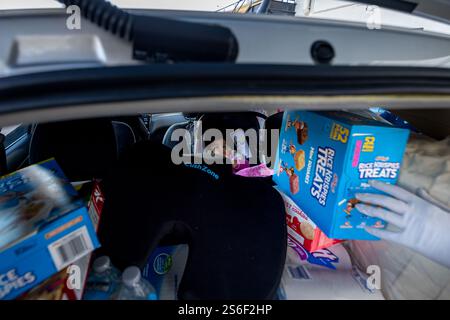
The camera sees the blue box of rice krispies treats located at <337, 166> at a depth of 73 cm.
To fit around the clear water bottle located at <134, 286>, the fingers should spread 6 cm.
